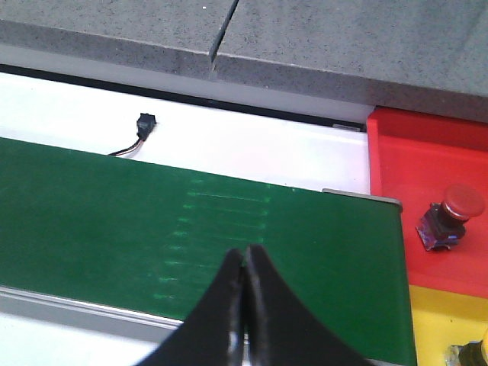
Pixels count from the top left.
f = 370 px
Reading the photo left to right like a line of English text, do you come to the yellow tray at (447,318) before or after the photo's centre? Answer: after
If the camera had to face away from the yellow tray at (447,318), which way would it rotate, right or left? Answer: left
